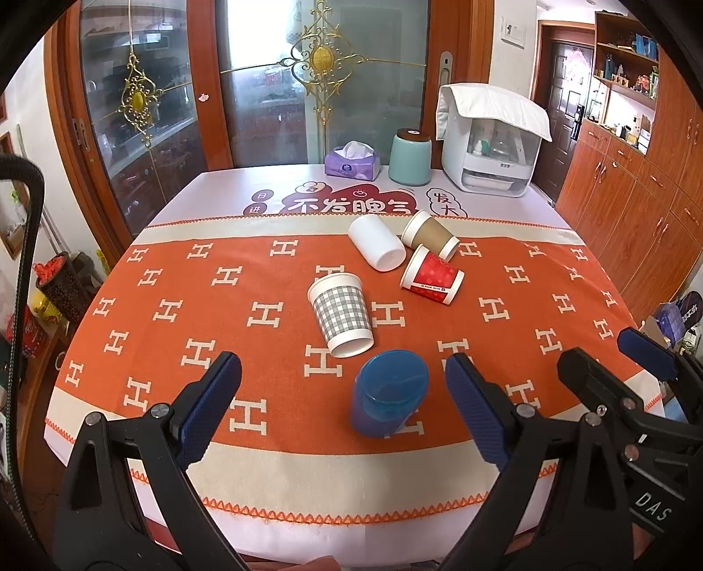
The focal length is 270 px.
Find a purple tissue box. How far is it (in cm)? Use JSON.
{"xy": [353, 165], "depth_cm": 80.3}
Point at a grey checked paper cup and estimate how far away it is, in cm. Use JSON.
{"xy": [342, 314], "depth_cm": 36.0}
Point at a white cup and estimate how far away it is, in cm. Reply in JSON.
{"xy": [377, 242], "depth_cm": 49.6}
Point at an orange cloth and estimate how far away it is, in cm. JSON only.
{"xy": [220, 308], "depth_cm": 44.3}
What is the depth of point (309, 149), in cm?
97.3
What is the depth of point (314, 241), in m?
0.584
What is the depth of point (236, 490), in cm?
23.3
